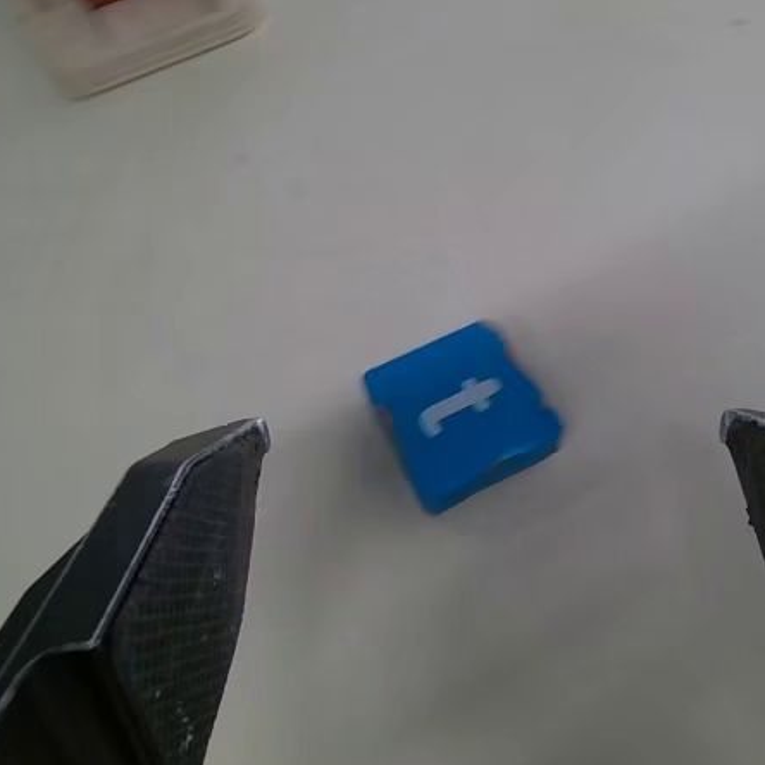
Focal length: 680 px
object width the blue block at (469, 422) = 0.030 metres.
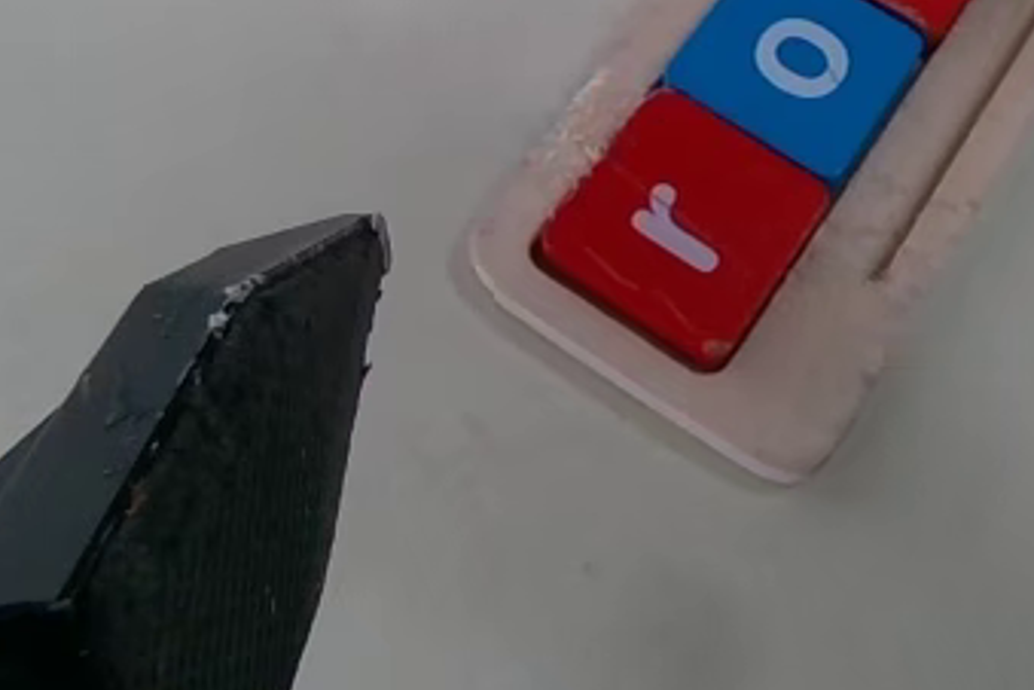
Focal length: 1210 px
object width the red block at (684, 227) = 0.031 metres.
